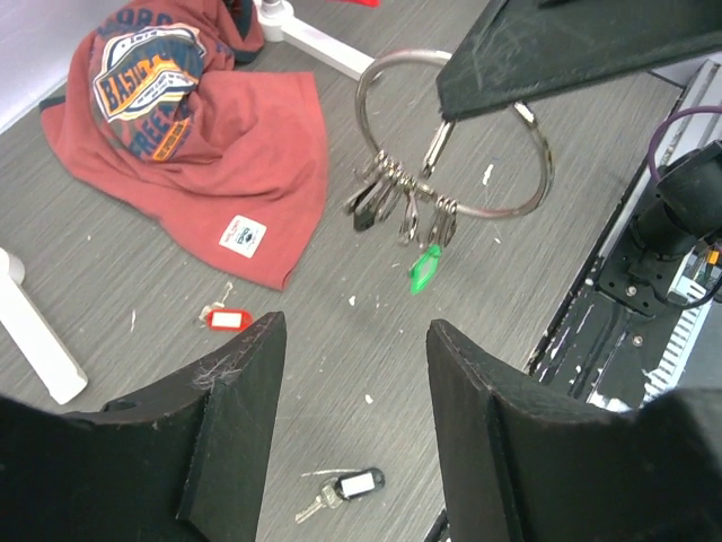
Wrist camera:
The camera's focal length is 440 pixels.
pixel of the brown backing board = Not found.
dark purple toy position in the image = Can't see any dark purple toy.
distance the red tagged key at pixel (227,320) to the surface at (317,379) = 0.117 m.
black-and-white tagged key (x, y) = (344,489)
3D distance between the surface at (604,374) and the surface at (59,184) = 0.669 m.
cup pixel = Cup not found.
